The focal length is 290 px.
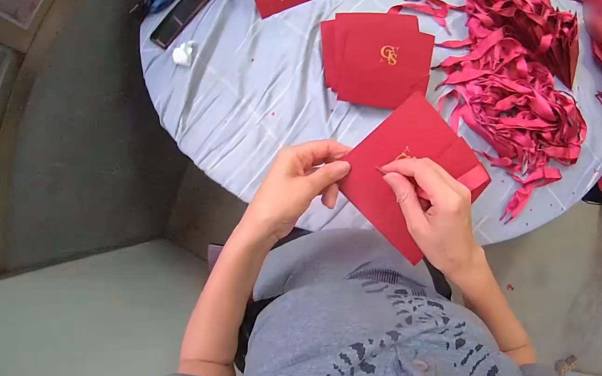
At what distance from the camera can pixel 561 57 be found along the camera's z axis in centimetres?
35.1

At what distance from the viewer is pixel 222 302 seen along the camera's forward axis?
0.269m

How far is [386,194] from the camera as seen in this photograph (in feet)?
0.924

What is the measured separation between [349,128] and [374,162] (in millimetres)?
189

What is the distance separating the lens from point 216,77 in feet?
1.660

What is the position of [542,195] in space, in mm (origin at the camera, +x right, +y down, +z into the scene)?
(453, 9, 405)

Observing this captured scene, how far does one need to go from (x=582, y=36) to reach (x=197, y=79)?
91.7 cm

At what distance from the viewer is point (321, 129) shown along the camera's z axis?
46.0cm

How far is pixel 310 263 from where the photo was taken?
1.166 feet

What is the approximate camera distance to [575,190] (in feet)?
1.279

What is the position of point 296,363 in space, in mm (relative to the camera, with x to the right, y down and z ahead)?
(-9, 121, 175)

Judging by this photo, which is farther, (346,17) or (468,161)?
(346,17)

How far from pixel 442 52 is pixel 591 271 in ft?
5.333

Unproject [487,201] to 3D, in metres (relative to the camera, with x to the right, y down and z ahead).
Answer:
(0.325, 0.022, 0.427)

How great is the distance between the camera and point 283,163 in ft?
0.878

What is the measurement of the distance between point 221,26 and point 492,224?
2.128 feet

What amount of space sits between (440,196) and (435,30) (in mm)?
414

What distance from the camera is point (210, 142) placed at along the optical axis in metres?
0.500

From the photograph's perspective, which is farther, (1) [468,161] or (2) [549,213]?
(2) [549,213]

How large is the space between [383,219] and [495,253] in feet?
4.416
